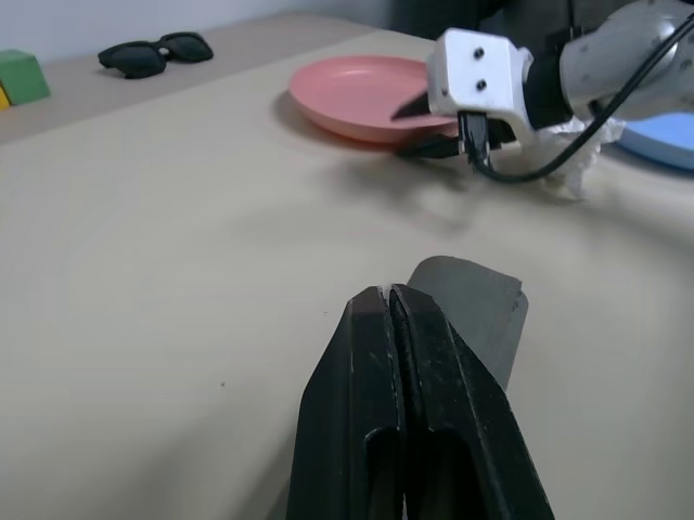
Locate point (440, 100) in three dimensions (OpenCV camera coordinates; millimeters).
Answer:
(59, -102, 268)

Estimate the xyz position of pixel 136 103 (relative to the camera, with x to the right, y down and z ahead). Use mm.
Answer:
(-217, -164, 437)

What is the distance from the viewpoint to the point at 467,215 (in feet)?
0.983

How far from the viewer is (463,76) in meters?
0.260

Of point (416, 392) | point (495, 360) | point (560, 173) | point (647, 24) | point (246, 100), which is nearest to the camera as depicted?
point (416, 392)

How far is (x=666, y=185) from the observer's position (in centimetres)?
34.3

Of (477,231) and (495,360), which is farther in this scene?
(477,231)

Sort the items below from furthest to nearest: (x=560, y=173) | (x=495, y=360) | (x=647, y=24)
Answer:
(x=560, y=173)
(x=647, y=24)
(x=495, y=360)

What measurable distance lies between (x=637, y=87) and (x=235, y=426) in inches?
10.78

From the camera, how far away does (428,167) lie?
0.348 m

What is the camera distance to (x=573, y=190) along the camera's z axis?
323mm

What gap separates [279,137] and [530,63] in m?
0.209

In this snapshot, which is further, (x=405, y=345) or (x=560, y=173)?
(x=560, y=173)

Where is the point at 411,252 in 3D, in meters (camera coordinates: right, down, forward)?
(0.040, -0.006, 0.266)

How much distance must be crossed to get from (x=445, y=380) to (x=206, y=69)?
555mm

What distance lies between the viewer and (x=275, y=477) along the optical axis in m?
0.161

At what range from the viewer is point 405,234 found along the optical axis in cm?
28.1

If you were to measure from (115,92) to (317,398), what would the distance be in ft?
1.674

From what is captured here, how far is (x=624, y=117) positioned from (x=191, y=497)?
1.006 feet

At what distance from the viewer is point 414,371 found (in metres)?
0.066

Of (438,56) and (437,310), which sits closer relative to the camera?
(437,310)

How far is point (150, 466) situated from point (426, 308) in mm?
140

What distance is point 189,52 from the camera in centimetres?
53.1
